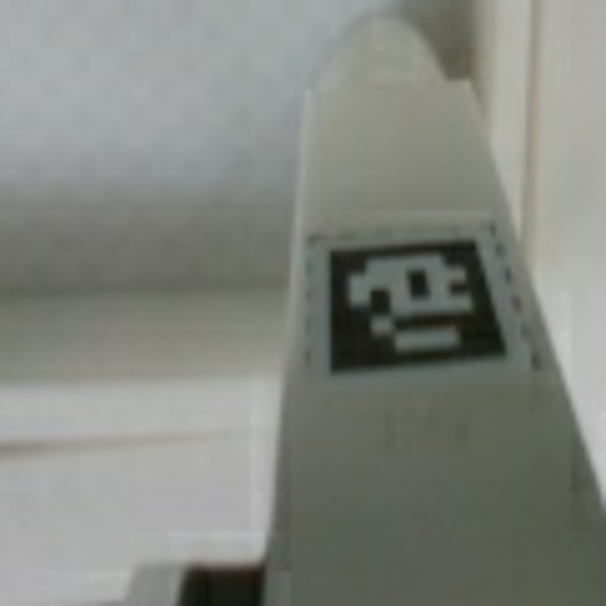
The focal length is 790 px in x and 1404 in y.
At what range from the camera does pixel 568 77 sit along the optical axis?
144 mm

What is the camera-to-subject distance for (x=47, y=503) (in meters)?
0.166

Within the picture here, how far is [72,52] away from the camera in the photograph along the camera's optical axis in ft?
0.555

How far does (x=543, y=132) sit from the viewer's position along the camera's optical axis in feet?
0.482

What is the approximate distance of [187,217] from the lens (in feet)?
0.579

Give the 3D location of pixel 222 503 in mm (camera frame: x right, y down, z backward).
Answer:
(-16, 23, -165)

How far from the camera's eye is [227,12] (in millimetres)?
166

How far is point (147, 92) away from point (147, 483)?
0.150 feet

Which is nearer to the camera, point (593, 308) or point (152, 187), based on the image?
point (593, 308)

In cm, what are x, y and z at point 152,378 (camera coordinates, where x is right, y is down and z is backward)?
(-3.0, 0.8, -16.3)

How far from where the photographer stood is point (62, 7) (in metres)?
0.167

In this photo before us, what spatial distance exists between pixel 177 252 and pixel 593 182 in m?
0.089

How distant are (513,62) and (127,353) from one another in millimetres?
85

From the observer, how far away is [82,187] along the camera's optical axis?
6.91 inches

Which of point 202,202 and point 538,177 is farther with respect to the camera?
point 202,202

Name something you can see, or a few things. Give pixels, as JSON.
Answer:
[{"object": "leg", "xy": [423, 513]}]

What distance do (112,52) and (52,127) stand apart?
0.053 ft
